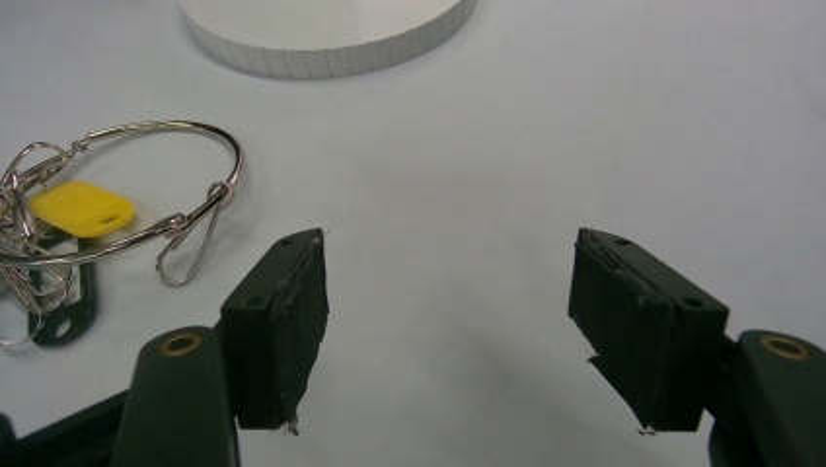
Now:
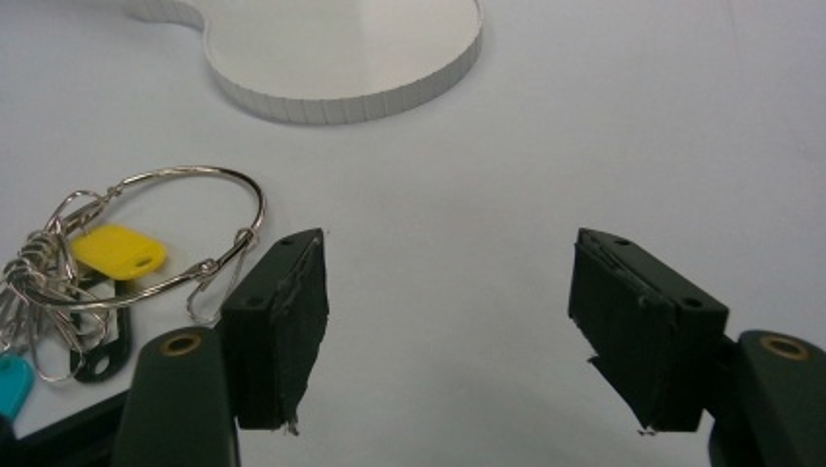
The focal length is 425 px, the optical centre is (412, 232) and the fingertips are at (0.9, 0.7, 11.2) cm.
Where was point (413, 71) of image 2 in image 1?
[405, 20]
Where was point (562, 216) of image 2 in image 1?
[556, 192]
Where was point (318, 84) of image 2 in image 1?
[301, 34]
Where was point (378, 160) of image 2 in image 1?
[366, 117]
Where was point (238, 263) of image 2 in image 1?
[212, 219]
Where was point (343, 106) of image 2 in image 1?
[328, 58]
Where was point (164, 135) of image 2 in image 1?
[134, 88]
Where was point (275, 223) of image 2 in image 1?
[254, 181]
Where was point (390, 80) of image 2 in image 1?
[379, 30]
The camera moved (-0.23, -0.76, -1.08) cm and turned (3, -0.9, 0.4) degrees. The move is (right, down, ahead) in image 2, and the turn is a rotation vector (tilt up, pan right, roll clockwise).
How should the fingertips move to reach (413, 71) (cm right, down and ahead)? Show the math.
Same point in image 1: (405, 20)
Lens distortion: small
Without the rotation = (405, 20) rotated by (-3, 0.9, -0.4) degrees = (410, 47)
Parallax in y = 47 - 71 = -24 px
Pixels from centre = 47 - 232 = -185 px
Depth = (focal length * move down - pixels from centre * move ahead) / parallax = (425 * (-0.76) - (-185) * (-1.08)) / (-24) = (-323 - 199.8) / (-24) = -522.8 / (-24) = 21.8 cm
Right of the camera = (x - centre x) * depth / focal length = (413 - 412) * 21.8 / 425 = 0.1 cm
Down from the camera = (y - centre y) * depth / focal length = (71 - 232) * 21.8 / 425 = -8.3 cm
Offset = (right, down, depth) - fingertips = (0.1, -8.3, 21.8) - (0.9, 0.7, 11.2) = (-0.8, -9.0, 10.6) cm
Between the fingers? no
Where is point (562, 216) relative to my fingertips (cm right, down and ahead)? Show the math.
Same point in image 1: (556, 192)
Lens distortion: small
Without the rotation = (556, 192) rotated by (-3, 0.9, -0.4) degrees = (563, 213)
Parallax in y = 213 - 216 = -3 px, too small to triangulate
Depth: about 18.1 cm
Right of the camera = (x - centre x) * depth / focal length = (562 - 412) * 18.1 / 425 = 6.4 cm
Down from the camera = (y - centre y) * depth / focal length = (216 - 232) * 18.1 / 425 = -0.7 cm
Offset = (right, down, depth) - fingertips = (6.4, -0.7, 18.1) - (0.9, 0.7, 11.2) = (5.5, -1.4, 6.9) cm
Between the fingers? no
